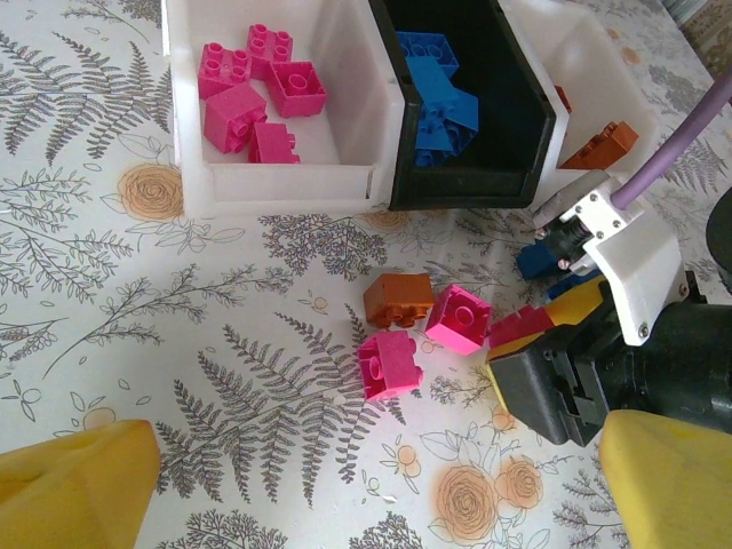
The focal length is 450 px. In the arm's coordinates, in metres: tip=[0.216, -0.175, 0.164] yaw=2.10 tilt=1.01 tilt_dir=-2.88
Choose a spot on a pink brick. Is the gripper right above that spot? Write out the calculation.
Pink brick: pixel (235, 109)
Spot straight below the gripper: (260, 484)
Offset right in the image ~ -0.044 m
Offset up in the image ~ 0.203 m
Image right, in the arm's axes = (cos(yaw), sin(yaw)) = (cos(2.10), sin(2.10)) = (-0.505, 0.863)
Image up, in the arm's axes = (-sin(yaw), cos(yaw)) = (-0.863, -0.505)
Move = offset right * image right + offset up * image up = -0.044 * (-0.505, 0.863) + 0.203 * (-0.863, -0.505) = (-0.153, -0.140) m
Goal = tip + move = (0.216, -0.175) + (-0.153, -0.140) = (0.063, -0.315) m
Length of the move = sqrt((-0.153)**2 + (-0.140)**2) = 0.207 m
Lined up (within 0.02 m)? 0.207 >= 0.02, so no
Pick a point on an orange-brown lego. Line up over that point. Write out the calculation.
Orange-brown lego: pixel (400, 297)
Spot straight below the gripper: (260, 484)
Offset right in the image ~ 0.063 m
Offset up in the image ~ 0.096 m
Image right, in the arm's axes = (cos(yaw), sin(yaw)) = (cos(2.10), sin(2.10)) = (-0.505, 0.863)
Image up, in the arm's axes = (-sin(yaw), cos(yaw)) = (-0.863, -0.505)
Move = offset right * image right + offset up * image up = 0.063 * (-0.505, 0.863) + 0.096 * (-0.863, -0.505) = (-0.115, 0.006) m
Goal = tip + move = (0.216, -0.175) + (-0.115, 0.006) = (0.101, -0.169) m
Length of the move = sqrt((-0.115)**2 + 0.006**2) = 0.115 m
Already lined up (within 0.02 m)? 0.115 >= 0.02, so no
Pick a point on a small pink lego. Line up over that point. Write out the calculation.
Small pink lego: pixel (390, 374)
Spot straight below the gripper: (260, 484)
Offset right in the image ~ 0.057 m
Offset up in the image ~ 0.051 m
Image right, in the arm's axes = (cos(yaw), sin(yaw)) = (cos(2.10), sin(2.10)) = (-0.505, 0.863)
Image up, in the arm's axes = (-sin(yaw), cos(yaw)) = (-0.863, -0.505)
Move = offset right * image right + offset up * image up = 0.057 * (-0.505, 0.863) + 0.051 * (-0.863, -0.505) = (-0.073, 0.023) m
Goal = tip + move = (0.216, -0.175) + (-0.073, 0.023) = (0.143, -0.152) m
Length of the move = sqrt((-0.073)**2 + 0.023**2) = 0.077 m
Already lined up (within 0.02 m)? 0.077 >= 0.02, so no
